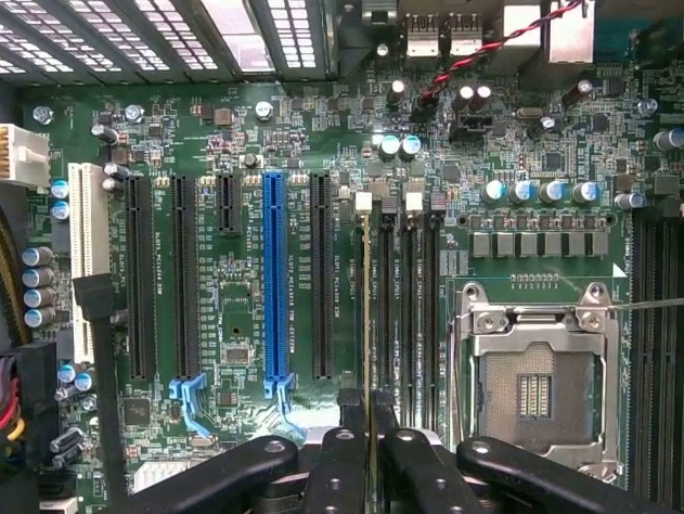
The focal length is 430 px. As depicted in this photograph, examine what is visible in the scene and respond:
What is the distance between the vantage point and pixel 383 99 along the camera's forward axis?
7.56 inches

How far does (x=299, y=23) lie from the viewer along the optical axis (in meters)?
0.14

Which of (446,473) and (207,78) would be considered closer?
(446,473)

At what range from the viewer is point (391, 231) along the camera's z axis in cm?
18.9

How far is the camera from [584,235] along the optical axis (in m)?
0.19

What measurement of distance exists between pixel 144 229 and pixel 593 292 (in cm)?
20.5

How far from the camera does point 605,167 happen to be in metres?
0.19

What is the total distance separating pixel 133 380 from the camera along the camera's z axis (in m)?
0.19

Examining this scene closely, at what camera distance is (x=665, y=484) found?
0.627 feet

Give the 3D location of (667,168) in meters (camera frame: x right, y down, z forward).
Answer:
(0.147, -0.040, 0.191)

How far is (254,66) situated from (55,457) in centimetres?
19.2

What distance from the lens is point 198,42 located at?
0.16 m

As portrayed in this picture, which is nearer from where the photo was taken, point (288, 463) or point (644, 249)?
point (288, 463)

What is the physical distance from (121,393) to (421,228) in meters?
0.16

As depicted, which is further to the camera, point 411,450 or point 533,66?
point 533,66

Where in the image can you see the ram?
(365, 312)

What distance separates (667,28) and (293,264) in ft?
0.61

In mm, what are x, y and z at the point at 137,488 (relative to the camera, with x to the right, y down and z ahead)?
(-89, 101, 183)

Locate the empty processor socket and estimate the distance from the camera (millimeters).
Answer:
(536,388), 192 millimeters
